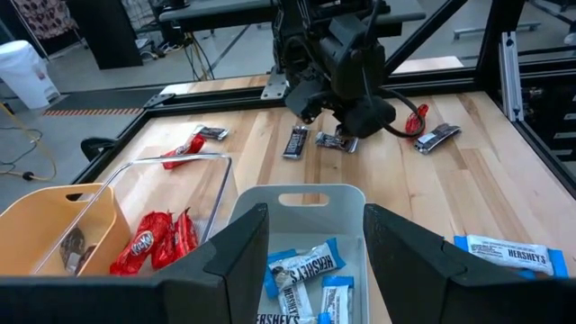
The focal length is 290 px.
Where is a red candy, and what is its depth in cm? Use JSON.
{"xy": [155, 224], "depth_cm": 36.7}
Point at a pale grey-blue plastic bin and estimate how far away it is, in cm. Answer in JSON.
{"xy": [307, 224], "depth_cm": 35.4}
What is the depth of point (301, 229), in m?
0.36
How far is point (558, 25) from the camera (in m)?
2.85
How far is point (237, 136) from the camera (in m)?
0.57
